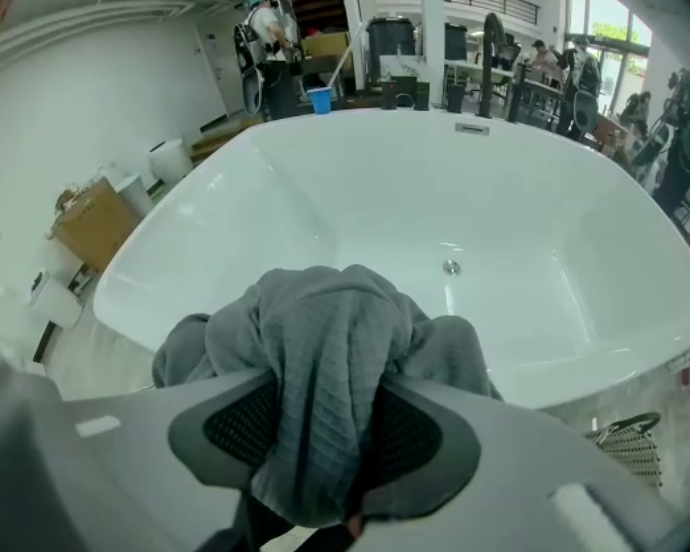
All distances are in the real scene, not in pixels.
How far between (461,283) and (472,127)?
0.502 meters

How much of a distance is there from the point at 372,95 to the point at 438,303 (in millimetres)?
2620

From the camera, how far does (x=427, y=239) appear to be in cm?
72.5

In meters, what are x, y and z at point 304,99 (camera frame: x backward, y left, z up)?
(-1.874, 0.443, 2.123)

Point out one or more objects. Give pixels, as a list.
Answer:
- grey cloth (336,326)

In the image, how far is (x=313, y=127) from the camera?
50.6 centimetres

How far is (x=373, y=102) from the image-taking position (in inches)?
75.84

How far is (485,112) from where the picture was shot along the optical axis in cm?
41.9

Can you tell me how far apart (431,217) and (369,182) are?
0.249m

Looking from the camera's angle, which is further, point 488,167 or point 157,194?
point 157,194

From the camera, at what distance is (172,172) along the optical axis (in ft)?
5.870

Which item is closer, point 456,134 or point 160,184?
point 456,134

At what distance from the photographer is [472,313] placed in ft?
1.996

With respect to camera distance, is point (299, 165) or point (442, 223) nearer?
point (299, 165)

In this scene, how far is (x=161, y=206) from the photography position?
30.3 cm

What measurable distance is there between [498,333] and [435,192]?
0.503 m

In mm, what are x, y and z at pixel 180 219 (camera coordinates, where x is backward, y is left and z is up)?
(-337, 352, 120)

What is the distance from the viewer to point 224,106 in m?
2.629
